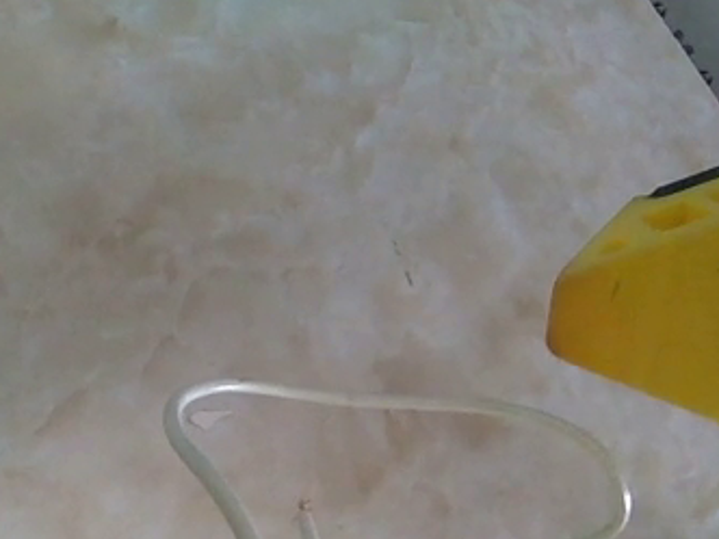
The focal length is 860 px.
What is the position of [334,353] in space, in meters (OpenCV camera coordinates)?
(-0.010, 0.032, 0.317)

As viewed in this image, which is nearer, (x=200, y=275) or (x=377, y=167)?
(x=200, y=275)

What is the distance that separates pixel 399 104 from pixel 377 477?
6.84 inches

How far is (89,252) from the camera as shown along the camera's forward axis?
0.910ft

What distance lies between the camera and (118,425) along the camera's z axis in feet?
0.850

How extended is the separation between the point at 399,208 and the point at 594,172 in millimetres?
142

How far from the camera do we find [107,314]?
27.2 cm

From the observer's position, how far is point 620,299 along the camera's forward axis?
0.151 metres

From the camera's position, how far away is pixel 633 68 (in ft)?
1.727

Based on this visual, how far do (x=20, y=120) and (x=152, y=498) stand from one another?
134 millimetres

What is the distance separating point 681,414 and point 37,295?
0.307 m

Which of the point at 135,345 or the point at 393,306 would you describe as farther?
the point at 393,306

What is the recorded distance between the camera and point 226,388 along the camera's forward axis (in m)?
0.280

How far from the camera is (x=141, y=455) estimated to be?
0.852ft

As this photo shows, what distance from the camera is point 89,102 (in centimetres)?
30.0

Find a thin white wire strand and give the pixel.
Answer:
[410, 405]

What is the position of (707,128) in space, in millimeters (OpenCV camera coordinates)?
(213, -86, 547)

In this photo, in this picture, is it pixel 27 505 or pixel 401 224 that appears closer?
pixel 27 505
